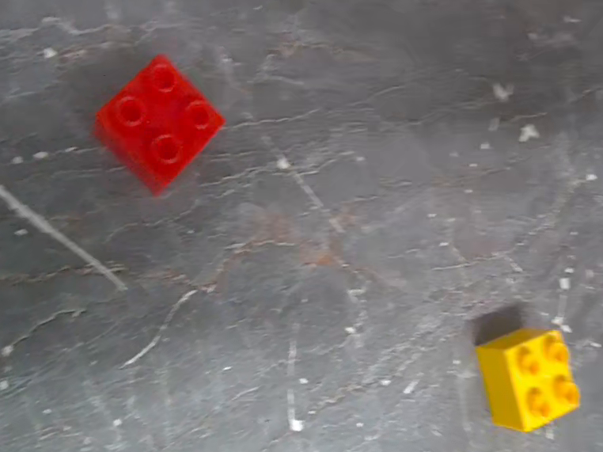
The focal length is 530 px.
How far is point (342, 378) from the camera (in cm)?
20.8
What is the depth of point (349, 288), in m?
0.216
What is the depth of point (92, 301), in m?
0.178
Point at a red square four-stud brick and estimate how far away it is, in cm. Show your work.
Location: (161, 122)
Edge pixels: (123, 89), (193, 159)
Apparent span = sqrt((193 - 123)^2 + (159 - 89)^2) = 99 px
Physical span: about 3.1 cm
Distance = focal length * physical span / apparent span = 530 * 3.1 / 99 = 16.6 cm
